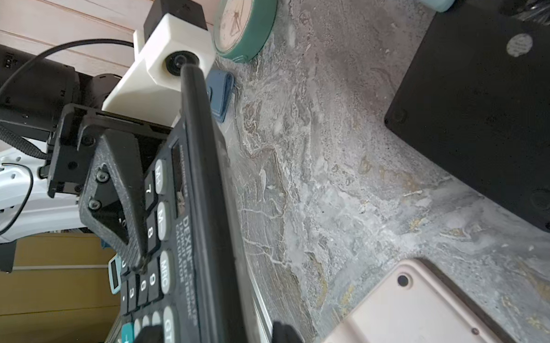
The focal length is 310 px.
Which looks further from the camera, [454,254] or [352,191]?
[352,191]

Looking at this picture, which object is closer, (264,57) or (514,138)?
(514,138)

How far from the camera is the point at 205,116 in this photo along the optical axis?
0.107 metres

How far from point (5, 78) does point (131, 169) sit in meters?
0.123

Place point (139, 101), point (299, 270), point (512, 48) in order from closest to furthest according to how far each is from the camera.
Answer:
point (139, 101) < point (512, 48) < point (299, 270)

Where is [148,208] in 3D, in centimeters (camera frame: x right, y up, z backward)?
(-6.0, -1.6, -13.8)

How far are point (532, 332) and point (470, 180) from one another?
9.0 centimetres

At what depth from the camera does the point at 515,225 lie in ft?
0.766

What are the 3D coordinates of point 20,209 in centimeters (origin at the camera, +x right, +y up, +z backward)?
(-33.3, -4.7, -35.8)

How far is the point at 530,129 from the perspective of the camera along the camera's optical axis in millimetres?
216

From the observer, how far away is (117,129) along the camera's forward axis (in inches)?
6.80

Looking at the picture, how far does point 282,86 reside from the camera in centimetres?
42.6

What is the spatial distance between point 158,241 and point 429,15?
28.2 cm

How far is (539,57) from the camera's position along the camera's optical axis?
0.209 meters

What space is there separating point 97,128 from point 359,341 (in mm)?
257

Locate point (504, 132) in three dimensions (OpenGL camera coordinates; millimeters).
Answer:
(141, 24, -227)

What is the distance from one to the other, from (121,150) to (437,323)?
24.6 centimetres

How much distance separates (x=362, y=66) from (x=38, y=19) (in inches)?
21.94

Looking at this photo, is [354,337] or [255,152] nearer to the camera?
[354,337]

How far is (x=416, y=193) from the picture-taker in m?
0.282

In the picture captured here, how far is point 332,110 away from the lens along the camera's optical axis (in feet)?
1.169

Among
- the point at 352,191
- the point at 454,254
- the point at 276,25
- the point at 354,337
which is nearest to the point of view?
the point at 454,254

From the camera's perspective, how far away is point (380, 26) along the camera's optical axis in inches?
12.65
